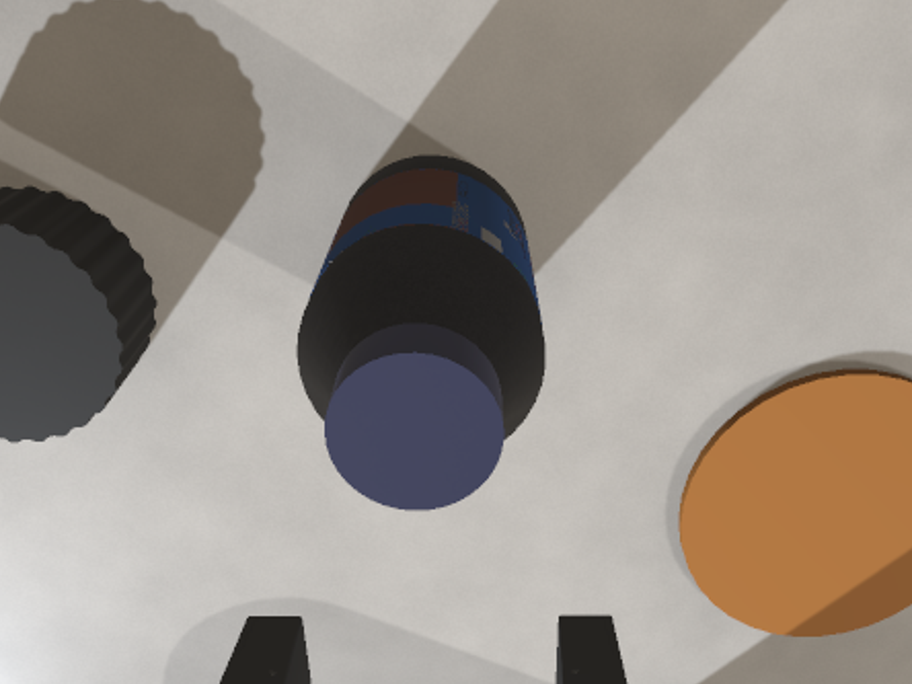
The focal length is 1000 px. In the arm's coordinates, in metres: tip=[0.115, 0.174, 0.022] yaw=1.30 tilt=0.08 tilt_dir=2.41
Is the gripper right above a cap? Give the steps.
Cap: pixel (19, 313)
Spot straight below the gripper: (440, 495)
Offset right in the image ≈ -0.097 m
Offset up in the image ≈ 0.005 m
Image right, in the arm's axes = (cos(yaw), sin(yaw)) = (cos(1.30), sin(1.30)) = (0.267, 0.964)
Image up, in the arm's axes = (-sin(yaw), cos(yaw)) = (-0.964, 0.267)
Move = offset right × image right + offset up × image up = -0.097 × (0.267, 0.964) + 0.005 × (-0.964, 0.267) = (-0.031, -0.092) m
Target = tip + move = (0.115, 0.174) + (-0.031, -0.092) = (0.084, 0.082) m
Distance to move = √((-0.031)² + (-0.092)²) = 0.097 m
Lined up (within 0.02 m)? 0.097 ≥ 0.02, so no
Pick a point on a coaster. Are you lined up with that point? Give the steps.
Coaster: pixel (832, 502)
Spot straight below the gripper: (440, 495)
Offset right in the image ≈ 0.113 m
Offset up in the image ≈ -0.064 m
Image right, in the arm's axes = (cos(yaw), sin(yaw)) = (cos(1.30), sin(1.30)) = (0.267, 0.964)
Image up, in the arm's axes = (-sin(yaw), cos(yaw)) = (-0.964, 0.267)
Move = offset right × image right + offset up × image up = 0.113 × (0.267, 0.964) + (-0.064) × (-0.964, 0.267) = (0.092, 0.092) m
Target = tip + move = (0.115, 0.174) + (0.092, 0.092) = (0.207, 0.266) m
Distance to move = √(0.092² + 0.092²) = 0.130 m
Lined up (within 0.02 m)? 0.130 ≥ 0.02, so no
